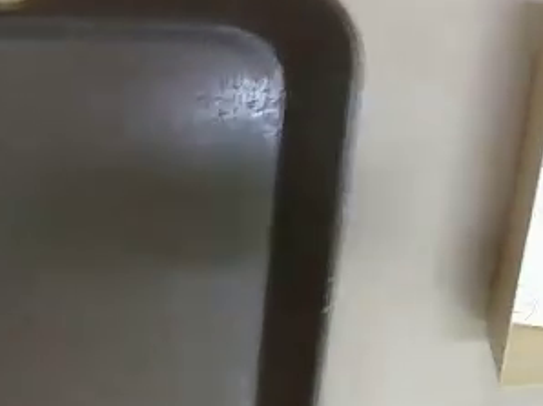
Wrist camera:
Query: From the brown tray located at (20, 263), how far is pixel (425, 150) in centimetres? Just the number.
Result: 15.2
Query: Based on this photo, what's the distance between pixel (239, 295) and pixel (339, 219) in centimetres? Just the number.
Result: 5.5
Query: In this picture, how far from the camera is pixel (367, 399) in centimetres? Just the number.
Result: 26.8
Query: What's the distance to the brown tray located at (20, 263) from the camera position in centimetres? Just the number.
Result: 22.1
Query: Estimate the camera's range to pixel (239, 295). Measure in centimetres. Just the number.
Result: 23.9
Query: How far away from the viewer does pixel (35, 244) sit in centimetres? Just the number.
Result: 22.0
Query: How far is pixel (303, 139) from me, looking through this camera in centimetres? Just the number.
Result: 22.0
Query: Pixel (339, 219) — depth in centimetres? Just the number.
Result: 20.6
